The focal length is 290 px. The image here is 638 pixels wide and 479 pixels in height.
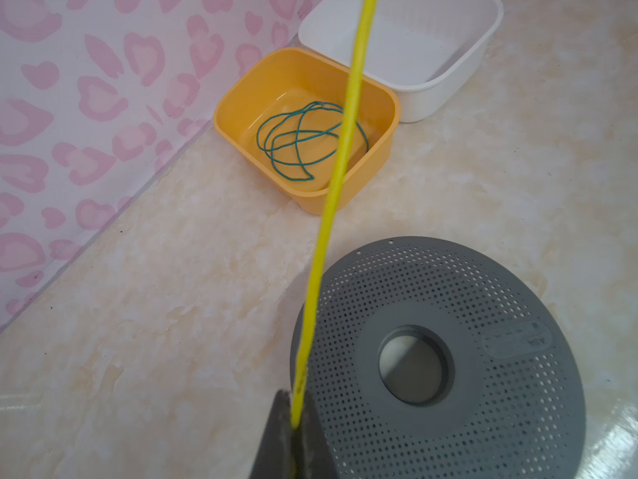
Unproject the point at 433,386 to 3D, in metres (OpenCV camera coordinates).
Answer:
(0.103, 0.125, 0.271)

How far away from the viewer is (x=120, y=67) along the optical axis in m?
0.391

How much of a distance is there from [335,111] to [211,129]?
0.736ft

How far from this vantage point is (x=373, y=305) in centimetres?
24.8

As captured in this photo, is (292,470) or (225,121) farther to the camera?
(225,121)

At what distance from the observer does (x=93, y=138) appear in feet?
1.347

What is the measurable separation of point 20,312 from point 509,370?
0.689 metres

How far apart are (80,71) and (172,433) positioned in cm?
45.2

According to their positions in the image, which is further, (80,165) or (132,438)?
(80,165)

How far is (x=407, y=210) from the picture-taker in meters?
0.349

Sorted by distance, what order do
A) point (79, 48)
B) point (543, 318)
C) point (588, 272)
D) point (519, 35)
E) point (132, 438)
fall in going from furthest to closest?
point (519, 35) → point (79, 48) → point (132, 438) → point (588, 272) → point (543, 318)

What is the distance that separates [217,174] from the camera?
44.7cm

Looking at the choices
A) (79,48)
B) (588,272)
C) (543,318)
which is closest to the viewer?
(543,318)

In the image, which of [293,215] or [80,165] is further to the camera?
[80,165]

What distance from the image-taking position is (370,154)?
1.029ft

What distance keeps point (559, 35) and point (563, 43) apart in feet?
0.053

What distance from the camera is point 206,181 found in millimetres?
446

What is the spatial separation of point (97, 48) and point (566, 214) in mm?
590

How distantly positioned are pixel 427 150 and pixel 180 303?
371 mm

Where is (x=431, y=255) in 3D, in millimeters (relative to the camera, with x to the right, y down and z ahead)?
(94, 13, 254)

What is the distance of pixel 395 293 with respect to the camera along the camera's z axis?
248 millimetres

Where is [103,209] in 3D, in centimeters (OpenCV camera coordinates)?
(-38.6, -4.9, 47.6)

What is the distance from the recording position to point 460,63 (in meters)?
0.334
